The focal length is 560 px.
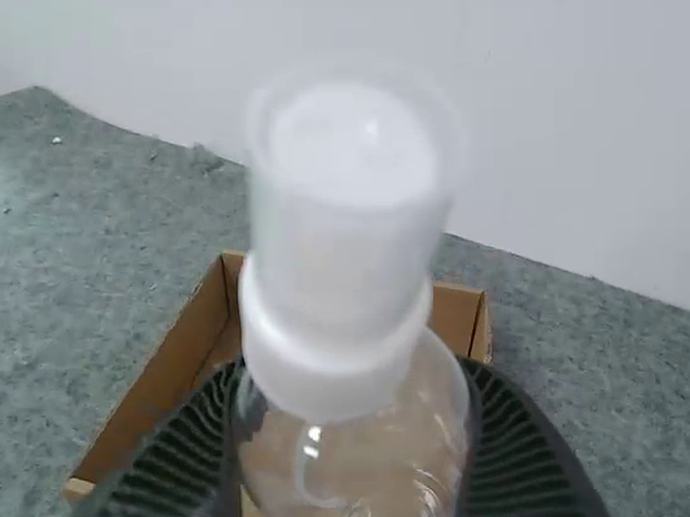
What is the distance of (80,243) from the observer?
0.46 metres

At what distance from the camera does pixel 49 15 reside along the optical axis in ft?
1.90

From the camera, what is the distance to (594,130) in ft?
1.26

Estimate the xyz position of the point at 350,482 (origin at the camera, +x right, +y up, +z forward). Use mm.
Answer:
(1, -39, 100)

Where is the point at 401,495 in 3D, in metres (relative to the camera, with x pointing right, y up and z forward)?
(0.010, -0.042, 0.101)

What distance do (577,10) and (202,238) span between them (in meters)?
0.33

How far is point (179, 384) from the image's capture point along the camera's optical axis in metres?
0.34

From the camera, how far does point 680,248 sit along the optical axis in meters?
0.41

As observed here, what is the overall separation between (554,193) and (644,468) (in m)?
0.20

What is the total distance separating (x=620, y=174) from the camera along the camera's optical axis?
39.5 centimetres

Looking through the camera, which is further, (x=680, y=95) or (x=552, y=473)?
(x=680, y=95)

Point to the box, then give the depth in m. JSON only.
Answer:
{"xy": [192, 343], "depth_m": 0.349}

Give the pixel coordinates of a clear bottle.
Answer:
(353,462)

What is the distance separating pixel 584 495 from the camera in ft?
0.27

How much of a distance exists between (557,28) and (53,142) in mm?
497

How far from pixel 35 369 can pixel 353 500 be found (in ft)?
1.04

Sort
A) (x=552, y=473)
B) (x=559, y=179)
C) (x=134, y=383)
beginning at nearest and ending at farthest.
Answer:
1. (x=552, y=473)
2. (x=134, y=383)
3. (x=559, y=179)

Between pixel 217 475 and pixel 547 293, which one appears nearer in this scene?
pixel 217 475

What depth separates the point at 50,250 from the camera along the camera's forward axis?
450 mm
